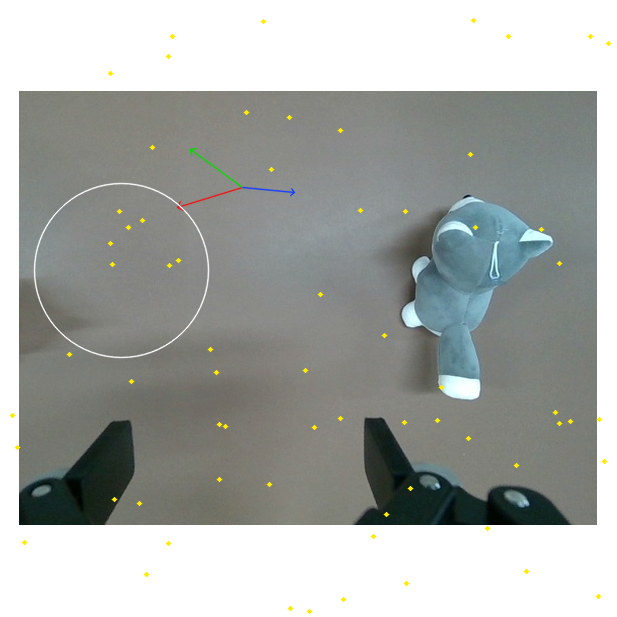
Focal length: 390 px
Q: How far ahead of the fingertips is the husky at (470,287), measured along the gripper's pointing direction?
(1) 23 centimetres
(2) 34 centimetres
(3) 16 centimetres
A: 2
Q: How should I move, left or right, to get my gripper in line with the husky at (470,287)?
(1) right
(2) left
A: 1
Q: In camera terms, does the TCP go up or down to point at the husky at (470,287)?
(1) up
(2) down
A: 1
